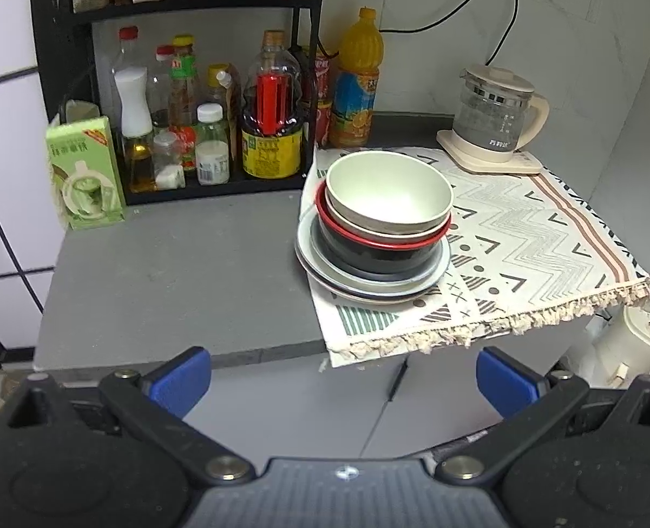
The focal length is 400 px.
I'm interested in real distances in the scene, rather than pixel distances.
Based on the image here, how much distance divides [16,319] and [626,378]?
184.0 centimetres

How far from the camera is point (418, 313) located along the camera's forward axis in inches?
19.52

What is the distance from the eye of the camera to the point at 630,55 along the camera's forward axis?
32.02 inches

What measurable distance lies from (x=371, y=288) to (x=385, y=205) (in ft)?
0.402

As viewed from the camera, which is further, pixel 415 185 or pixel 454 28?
pixel 454 28

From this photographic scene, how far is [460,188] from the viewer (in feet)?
2.339

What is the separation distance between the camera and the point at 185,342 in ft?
1.461

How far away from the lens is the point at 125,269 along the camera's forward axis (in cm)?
51.8

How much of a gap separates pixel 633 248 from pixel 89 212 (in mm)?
1516

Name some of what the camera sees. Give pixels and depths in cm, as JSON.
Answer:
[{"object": "grey counter", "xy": [159, 283], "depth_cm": 50.6}, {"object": "patterned cloth", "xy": [523, 239], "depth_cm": 62.4}, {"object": "black rack", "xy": [176, 7], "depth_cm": 44.8}, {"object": "red-rimmed black bowl", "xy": [376, 253], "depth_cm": 44.8}, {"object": "orange juice bottle", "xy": [358, 83], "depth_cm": 68.7}, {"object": "cream bowl", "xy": [387, 193], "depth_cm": 52.3}]

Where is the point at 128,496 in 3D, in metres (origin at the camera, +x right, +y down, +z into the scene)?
(-0.031, 0.036, 0.050)

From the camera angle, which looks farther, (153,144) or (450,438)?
(450,438)

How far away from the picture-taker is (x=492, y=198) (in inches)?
27.64

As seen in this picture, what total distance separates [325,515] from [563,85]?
1.153 meters

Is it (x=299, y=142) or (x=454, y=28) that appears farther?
(x=454, y=28)

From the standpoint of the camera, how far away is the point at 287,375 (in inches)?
19.99

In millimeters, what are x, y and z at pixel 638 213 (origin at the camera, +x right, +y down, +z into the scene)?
(1045, -161, 1045)

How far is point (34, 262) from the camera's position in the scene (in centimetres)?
88.7
